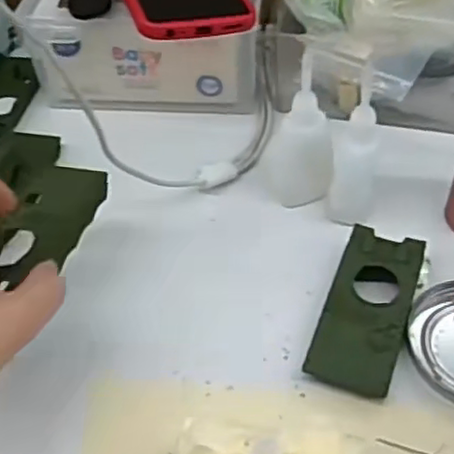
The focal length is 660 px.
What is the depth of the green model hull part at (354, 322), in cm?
37.8
